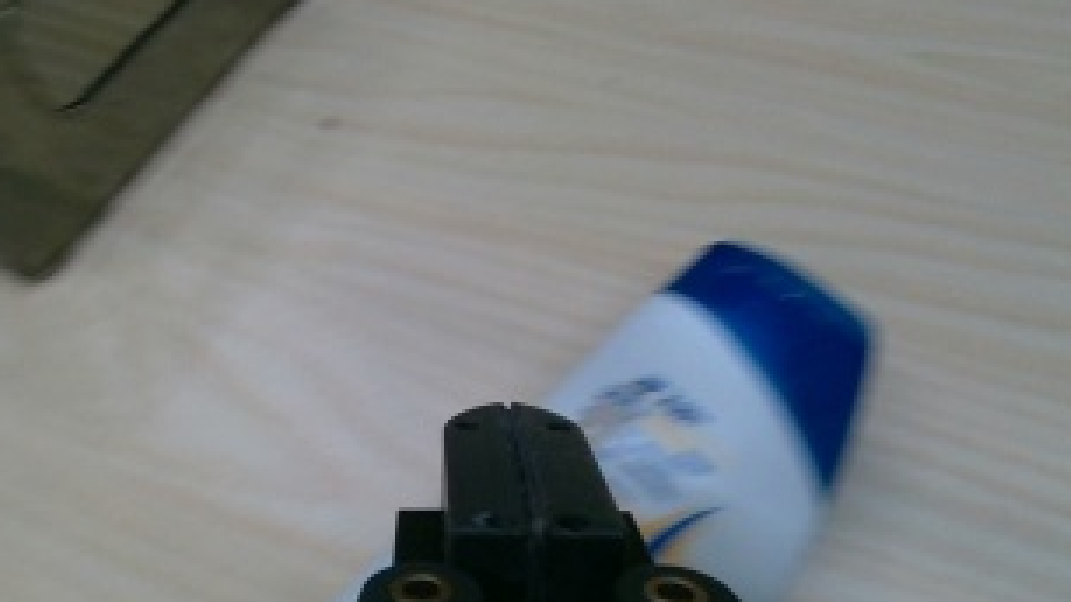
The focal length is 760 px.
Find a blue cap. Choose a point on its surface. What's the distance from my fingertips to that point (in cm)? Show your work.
Where the fingertips would meet: pixel (489, 453), depth ≈ 11.2 cm
Blue cap: pixel (799, 330), depth ≈ 14.6 cm
Forward = object depth − fingertip depth = 14.6 − 11.2 = 3.4 cm
Right of the fingertips ≈ 6.2 cm
Down from the fingertips ≈ -2.2 cm
Total distance = √(forward² + right² + down²) = √(3.4² + 6.2² + (-2.2)²) = 7.4 cm
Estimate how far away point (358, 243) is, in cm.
21.1
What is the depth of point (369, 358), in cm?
19.2
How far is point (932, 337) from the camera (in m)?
0.176
